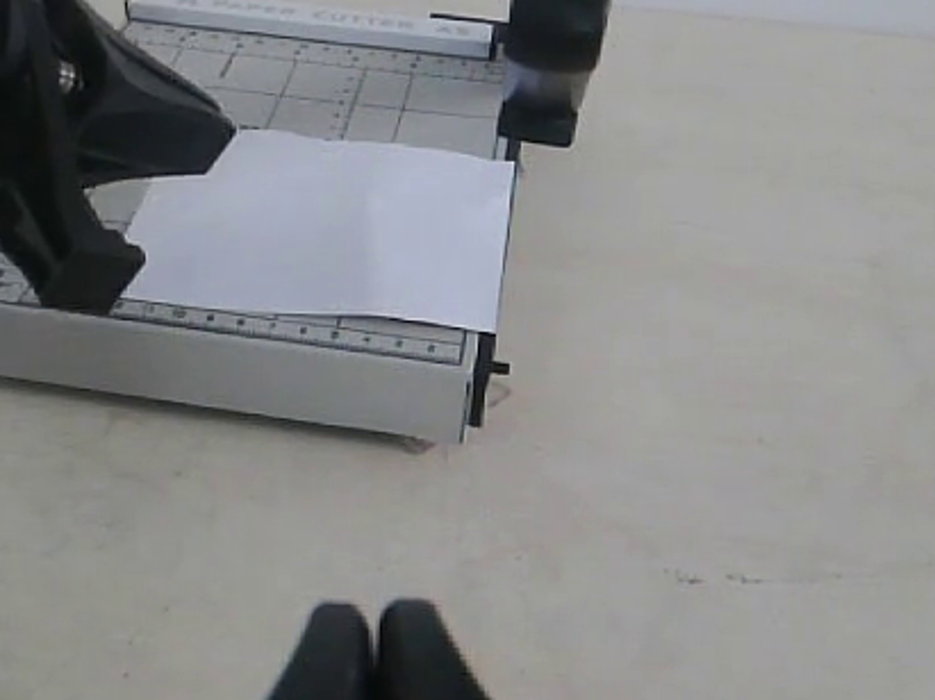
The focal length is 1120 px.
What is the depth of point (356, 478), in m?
0.356
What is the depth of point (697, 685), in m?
0.305
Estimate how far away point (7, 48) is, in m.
0.278
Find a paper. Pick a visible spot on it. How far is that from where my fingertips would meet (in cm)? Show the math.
Where the fingertips would meet: pixel (376, 686), depth ≈ 12.1 cm
Paper: pixel (303, 226), depth ≈ 39.0 cm
Forward = object depth - fingertip depth = 39.0 - 12.1 = 26.9 cm
Right of the fingertips ≈ -2.5 cm
Down from the fingertips ≈ -8.3 cm
Total distance = √(forward² + right² + down²) = √(26.9² + (-2.5)² + (-8.3)²) = 28.3 cm
